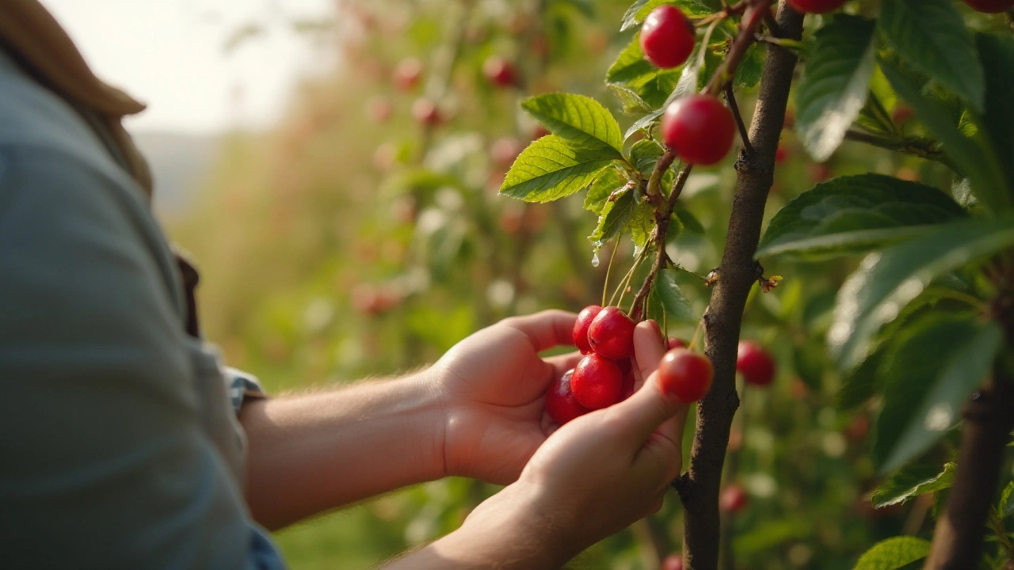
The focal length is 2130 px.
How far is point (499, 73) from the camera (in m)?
1.511
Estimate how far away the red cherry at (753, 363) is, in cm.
99.6
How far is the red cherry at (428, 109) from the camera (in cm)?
159.2
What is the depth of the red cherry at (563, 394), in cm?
86.2
